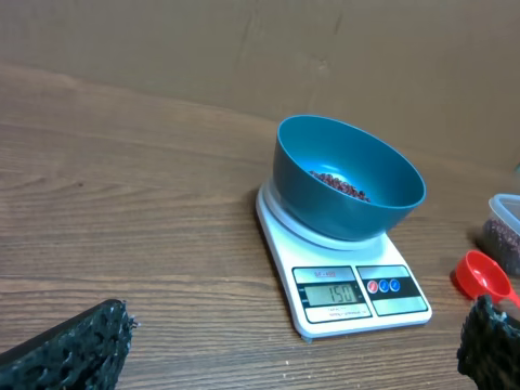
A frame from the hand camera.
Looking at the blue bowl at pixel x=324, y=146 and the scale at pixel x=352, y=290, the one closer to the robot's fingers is the scale.
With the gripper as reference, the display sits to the right.
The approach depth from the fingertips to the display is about 17.7 centimetres.
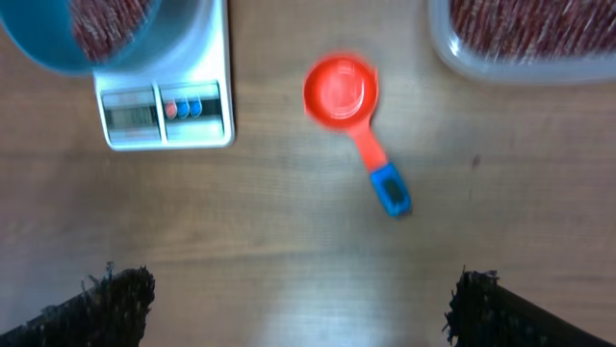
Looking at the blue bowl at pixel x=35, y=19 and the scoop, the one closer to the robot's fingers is the scoop.
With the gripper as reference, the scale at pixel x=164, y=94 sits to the left.
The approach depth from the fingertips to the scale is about 24.6 centimetres.
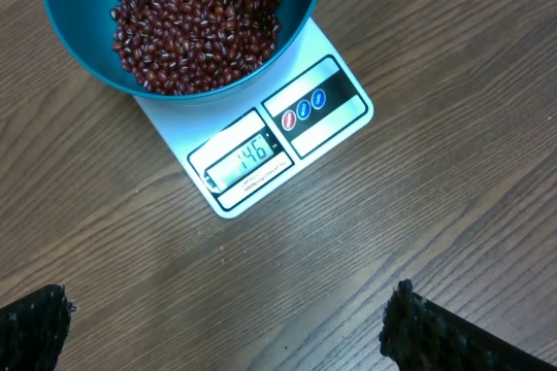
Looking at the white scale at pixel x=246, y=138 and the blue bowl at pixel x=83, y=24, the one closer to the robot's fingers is the white scale.
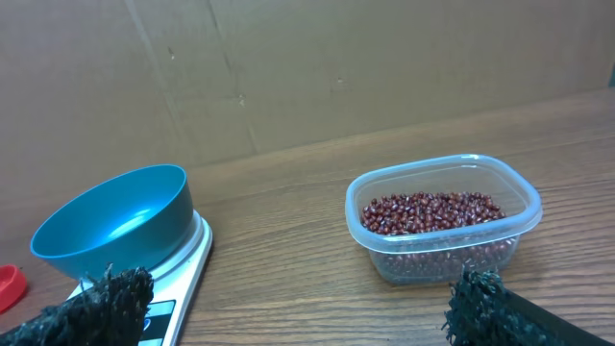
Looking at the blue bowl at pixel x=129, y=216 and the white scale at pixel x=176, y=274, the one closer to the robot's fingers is the white scale.
